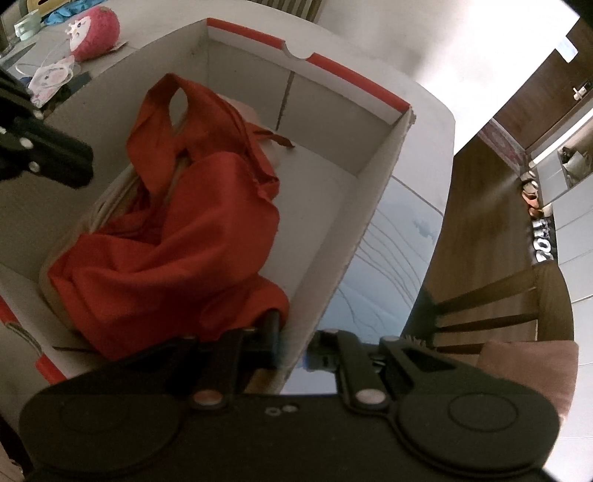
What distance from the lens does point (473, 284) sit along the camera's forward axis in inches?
47.12

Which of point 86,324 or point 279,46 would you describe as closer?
point 86,324

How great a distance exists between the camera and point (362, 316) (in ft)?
0.737

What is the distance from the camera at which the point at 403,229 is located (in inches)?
10.49

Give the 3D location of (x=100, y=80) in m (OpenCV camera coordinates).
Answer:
(-0.137, -0.124, 0.132)

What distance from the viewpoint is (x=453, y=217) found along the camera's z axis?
133.0cm

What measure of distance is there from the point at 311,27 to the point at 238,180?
18.58 inches

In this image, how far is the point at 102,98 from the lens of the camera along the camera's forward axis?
144mm

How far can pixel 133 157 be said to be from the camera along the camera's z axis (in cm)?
16.3

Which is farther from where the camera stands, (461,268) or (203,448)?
(461,268)

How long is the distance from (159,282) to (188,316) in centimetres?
2.8

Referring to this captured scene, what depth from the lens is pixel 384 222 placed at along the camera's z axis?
0.865 feet

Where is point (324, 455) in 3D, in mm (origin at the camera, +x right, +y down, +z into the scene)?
(6, 36, 40)

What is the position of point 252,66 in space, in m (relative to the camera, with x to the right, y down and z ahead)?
(-0.035, -0.168, 0.205)

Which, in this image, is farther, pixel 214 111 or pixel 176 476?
pixel 214 111

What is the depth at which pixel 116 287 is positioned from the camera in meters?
0.116

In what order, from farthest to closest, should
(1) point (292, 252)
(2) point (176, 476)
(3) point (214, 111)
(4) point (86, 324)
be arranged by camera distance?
1. (1) point (292, 252)
2. (3) point (214, 111)
3. (4) point (86, 324)
4. (2) point (176, 476)

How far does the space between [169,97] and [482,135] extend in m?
2.502

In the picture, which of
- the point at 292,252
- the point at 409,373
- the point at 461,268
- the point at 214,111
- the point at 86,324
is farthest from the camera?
the point at 461,268

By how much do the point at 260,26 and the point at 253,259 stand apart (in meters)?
0.467

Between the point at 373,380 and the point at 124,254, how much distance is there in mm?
140

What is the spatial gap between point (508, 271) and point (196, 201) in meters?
1.821

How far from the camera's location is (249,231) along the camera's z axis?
0.145m
